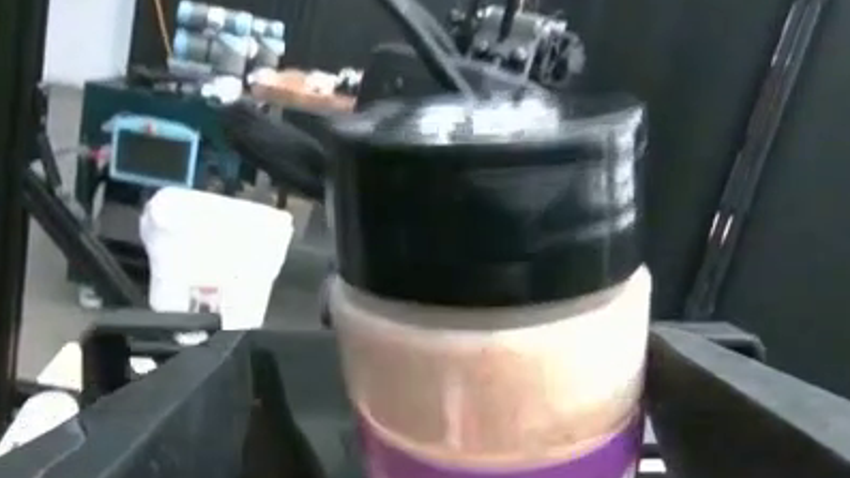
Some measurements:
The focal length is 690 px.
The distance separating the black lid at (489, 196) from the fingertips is 39 millimetres.
